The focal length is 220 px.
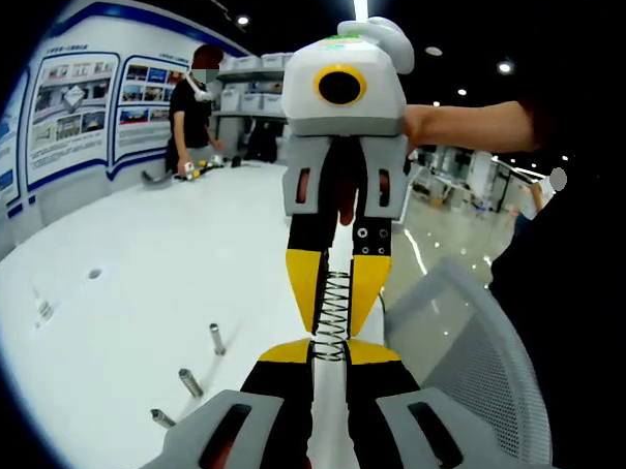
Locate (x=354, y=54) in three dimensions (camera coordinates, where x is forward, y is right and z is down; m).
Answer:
(0.081, 0.019, -0.091)

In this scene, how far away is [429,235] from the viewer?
320.1cm

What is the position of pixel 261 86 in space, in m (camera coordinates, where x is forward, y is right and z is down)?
(3.007, -0.899, -2.495)

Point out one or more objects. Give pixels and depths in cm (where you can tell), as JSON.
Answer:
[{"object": "mesh chair", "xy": [474, 377]}, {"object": "spring", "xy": [331, 304], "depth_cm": 11.9}]

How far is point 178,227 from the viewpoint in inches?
21.61

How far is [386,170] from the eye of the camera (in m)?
0.13

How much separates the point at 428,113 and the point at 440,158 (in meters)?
6.20

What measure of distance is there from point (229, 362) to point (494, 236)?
511.5 centimetres

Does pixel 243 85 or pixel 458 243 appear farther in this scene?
pixel 458 243

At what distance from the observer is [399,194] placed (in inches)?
4.70

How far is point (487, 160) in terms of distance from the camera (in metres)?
4.36

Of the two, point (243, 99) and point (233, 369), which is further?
point (243, 99)

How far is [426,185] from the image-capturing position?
495.7 centimetres

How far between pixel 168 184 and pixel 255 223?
0.66m

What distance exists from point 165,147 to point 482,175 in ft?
22.57

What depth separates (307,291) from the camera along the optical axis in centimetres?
11.4

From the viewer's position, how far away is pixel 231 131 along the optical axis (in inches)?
114.76

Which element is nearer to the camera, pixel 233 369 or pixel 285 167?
pixel 233 369
